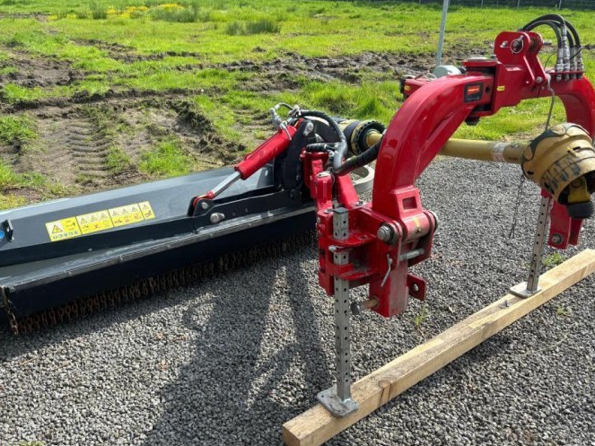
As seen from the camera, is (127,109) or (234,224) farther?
(127,109)

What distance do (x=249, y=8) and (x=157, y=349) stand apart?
23.6m

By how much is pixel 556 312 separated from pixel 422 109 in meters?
2.20

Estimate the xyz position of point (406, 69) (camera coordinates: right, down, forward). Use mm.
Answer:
(2297, -3218, 11523)

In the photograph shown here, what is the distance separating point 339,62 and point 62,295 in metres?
9.89

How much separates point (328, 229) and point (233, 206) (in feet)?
5.60

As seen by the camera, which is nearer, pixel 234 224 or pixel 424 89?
pixel 424 89

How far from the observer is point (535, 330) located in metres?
3.49

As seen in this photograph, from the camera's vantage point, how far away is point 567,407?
2863 millimetres

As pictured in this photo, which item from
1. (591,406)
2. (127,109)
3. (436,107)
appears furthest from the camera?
(127,109)

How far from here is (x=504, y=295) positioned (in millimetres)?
3741

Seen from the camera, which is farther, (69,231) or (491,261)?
(491,261)

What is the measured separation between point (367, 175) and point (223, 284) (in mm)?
1616

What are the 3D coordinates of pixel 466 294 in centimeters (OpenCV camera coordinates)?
(121, 52, 389)

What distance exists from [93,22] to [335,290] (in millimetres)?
19837

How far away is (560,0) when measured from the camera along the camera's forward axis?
25.0 meters

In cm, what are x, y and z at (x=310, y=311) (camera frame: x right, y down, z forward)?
(8, 60, 366)

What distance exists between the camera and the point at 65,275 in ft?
10.7

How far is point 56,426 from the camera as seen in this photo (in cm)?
271

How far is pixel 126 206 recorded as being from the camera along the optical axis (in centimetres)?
365

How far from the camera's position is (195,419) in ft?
9.03

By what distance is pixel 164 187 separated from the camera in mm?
3897

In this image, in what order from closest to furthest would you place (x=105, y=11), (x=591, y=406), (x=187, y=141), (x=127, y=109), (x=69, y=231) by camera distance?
1. (x=591, y=406)
2. (x=69, y=231)
3. (x=187, y=141)
4. (x=127, y=109)
5. (x=105, y=11)
